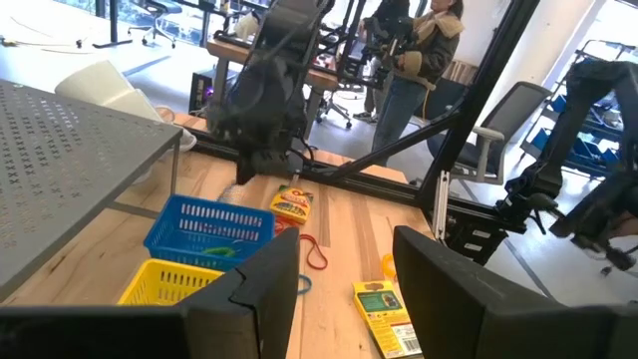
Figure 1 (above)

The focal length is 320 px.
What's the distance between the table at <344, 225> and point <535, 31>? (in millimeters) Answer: They're about 4354 millimetres apart.
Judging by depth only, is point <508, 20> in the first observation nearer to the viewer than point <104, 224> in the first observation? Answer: Nope
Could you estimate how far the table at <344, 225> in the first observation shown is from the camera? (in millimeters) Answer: 622 millimetres.
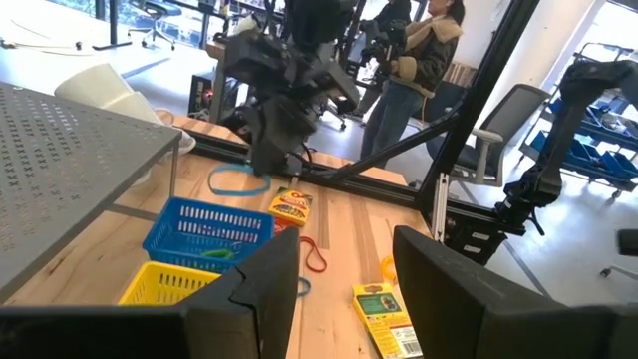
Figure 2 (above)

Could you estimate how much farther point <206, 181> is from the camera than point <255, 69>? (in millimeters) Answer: The gap is 290 millimetres.
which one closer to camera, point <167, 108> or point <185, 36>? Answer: Closer: point <167, 108>
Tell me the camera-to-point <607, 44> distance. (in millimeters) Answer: About 3675 millimetres.
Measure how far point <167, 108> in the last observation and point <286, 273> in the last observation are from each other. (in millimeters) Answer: That's roughly 3150 millimetres.
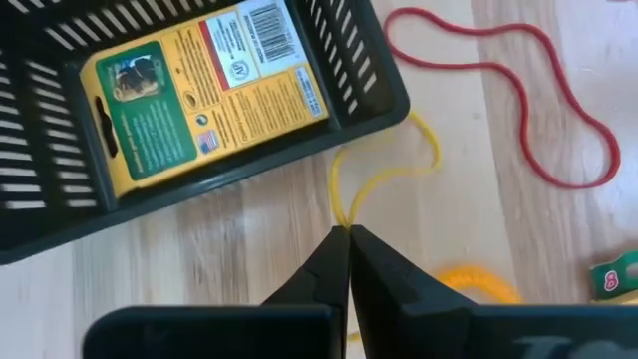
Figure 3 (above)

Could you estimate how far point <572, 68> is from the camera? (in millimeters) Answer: Depth: 171 millimetres.
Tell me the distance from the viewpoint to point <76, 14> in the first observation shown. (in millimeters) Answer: The depth is 3984 millimetres.
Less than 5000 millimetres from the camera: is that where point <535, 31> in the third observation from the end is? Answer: Yep
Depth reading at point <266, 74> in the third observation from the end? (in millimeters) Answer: Roughly 390 millimetres from the viewpoint.
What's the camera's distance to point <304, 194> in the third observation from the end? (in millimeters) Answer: I'd say 662 millimetres.
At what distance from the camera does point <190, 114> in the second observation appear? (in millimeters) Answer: Around 2415 millimetres.
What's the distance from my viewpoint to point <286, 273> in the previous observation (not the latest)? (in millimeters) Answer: Around 80 millimetres.
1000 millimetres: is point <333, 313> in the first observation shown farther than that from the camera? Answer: Nope
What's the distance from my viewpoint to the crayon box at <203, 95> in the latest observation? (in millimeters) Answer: 152 millimetres, roughly.
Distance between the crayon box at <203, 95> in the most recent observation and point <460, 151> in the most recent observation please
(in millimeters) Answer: About 130 millimetres apart.
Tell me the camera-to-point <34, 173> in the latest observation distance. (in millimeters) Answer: Roughly 131 millimetres from the viewpoint.
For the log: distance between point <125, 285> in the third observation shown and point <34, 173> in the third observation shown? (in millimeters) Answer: roughly 65 millimetres
